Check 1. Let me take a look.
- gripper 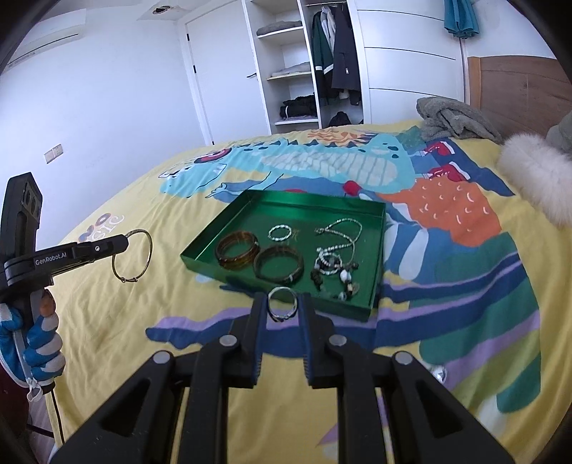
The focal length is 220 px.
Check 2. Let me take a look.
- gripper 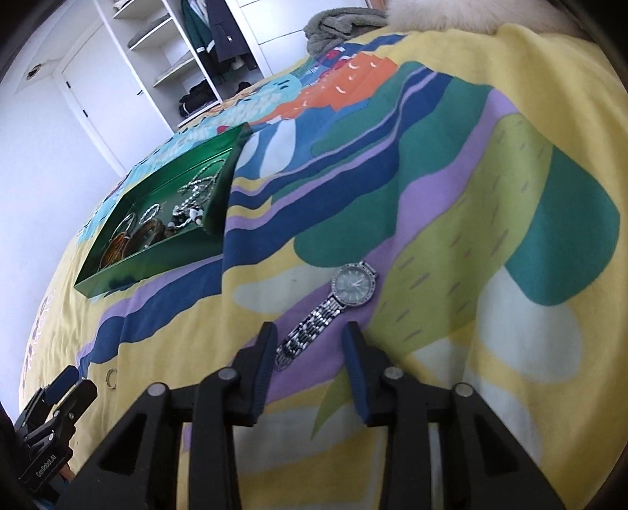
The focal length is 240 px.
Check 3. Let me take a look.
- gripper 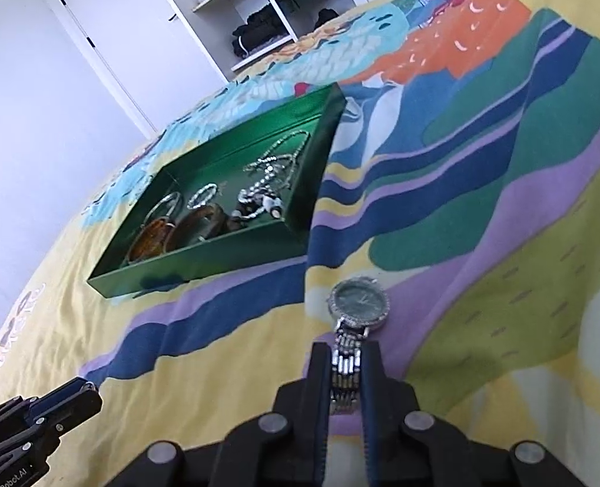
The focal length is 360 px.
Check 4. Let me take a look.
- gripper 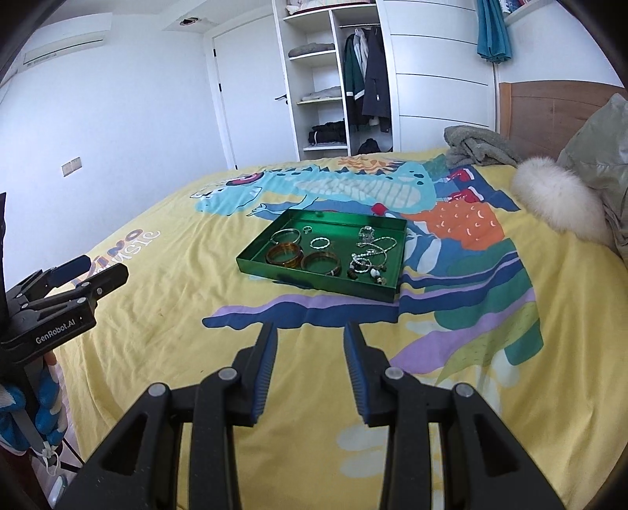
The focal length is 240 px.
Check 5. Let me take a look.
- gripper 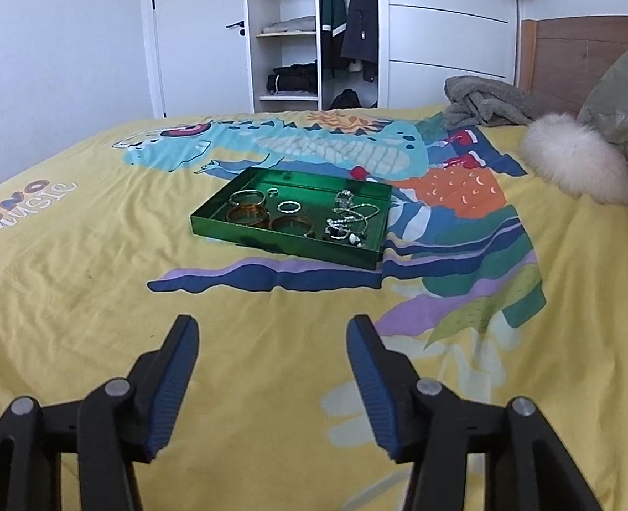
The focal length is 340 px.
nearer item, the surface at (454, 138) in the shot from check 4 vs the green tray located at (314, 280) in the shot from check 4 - the green tray located at (314, 280) in the shot from check 4
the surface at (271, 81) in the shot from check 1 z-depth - 5 feet
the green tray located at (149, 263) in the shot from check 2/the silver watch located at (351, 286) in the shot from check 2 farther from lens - the green tray
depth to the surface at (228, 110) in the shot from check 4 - 7 feet
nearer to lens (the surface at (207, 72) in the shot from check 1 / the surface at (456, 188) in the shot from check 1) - the surface at (456, 188) in the shot from check 1
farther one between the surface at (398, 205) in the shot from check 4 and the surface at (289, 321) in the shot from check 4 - the surface at (398, 205) in the shot from check 4
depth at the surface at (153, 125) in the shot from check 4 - 5 feet
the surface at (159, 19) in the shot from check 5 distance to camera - 7 feet
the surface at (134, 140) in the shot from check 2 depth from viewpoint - 5 feet
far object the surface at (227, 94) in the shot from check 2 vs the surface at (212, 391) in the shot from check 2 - the surface at (227, 94) in the shot from check 2
